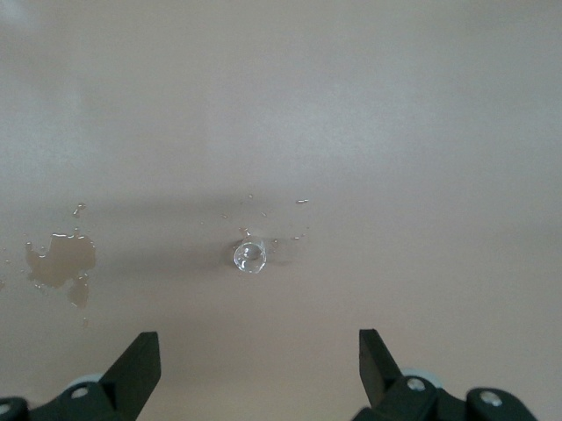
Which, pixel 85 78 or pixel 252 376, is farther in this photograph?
pixel 252 376

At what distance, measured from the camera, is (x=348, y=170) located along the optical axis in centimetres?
59.0

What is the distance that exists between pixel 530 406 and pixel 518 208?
1.319 feet

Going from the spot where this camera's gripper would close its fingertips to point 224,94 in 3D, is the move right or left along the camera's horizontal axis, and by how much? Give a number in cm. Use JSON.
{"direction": "left", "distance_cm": 8.7}

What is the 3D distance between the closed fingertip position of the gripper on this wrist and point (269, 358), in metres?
0.517

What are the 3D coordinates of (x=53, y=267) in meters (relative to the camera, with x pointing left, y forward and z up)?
(0.407, 0.596, -0.100)

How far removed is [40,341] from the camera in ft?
2.014

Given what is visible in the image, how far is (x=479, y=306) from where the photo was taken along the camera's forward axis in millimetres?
634

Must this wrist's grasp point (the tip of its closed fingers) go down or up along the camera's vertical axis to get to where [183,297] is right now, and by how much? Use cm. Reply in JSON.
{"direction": "down", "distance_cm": 9.6}

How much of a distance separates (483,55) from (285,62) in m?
0.336

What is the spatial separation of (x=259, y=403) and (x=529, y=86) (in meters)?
0.753

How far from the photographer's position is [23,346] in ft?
2.015

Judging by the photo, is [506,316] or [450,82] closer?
[450,82]

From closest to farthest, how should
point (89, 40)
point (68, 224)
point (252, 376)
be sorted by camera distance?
1. point (89, 40)
2. point (68, 224)
3. point (252, 376)

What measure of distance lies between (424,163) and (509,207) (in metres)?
0.180

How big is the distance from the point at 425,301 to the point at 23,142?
758 millimetres

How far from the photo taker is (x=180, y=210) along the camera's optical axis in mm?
590

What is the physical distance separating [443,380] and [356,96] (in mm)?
562

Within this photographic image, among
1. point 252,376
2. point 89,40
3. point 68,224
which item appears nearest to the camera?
point 89,40

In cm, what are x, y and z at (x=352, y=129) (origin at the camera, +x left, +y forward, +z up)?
(-11.9, 58.1, 14.1)

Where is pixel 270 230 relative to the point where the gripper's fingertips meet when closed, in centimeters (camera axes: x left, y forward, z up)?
(1.2, 43.6, 2.7)

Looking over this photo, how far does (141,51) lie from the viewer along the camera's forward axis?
551 mm

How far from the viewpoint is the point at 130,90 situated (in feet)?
1.834

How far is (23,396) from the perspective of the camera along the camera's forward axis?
0.627 m

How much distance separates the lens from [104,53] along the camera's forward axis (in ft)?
1.801

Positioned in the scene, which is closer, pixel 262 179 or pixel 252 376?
pixel 262 179

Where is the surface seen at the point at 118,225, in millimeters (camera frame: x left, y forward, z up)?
(286, 590, -25)
